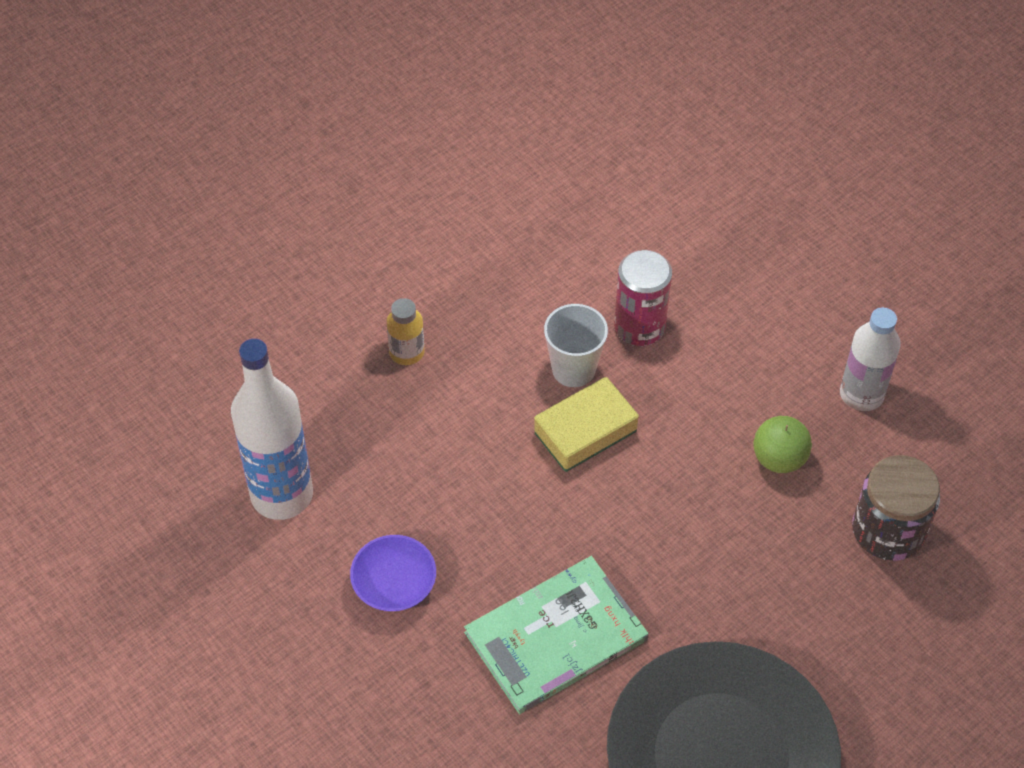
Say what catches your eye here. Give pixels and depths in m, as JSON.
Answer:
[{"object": "book", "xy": [555, 634], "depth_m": 2.102}]

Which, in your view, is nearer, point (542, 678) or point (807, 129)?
point (542, 678)

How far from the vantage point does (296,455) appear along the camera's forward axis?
2.110 meters

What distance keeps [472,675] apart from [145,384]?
1.885 feet

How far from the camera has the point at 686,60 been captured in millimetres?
2621

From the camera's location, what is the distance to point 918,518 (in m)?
2.095

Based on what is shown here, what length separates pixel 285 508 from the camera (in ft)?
7.159

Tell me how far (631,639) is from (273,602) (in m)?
0.418

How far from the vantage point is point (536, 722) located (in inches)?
81.02

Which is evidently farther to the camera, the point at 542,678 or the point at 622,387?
the point at 622,387

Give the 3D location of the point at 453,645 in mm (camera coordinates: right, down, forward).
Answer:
(-67, 300, 2110)

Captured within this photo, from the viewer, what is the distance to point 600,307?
2.378 metres

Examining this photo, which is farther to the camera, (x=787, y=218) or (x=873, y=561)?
(x=787, y=218)

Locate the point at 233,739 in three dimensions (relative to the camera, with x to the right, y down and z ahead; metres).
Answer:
(-0.310, 0.395, 2.046)

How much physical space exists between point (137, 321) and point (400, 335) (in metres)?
0.356

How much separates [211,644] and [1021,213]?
1209mm

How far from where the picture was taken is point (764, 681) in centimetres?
207.2

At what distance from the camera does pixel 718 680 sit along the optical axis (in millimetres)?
2078
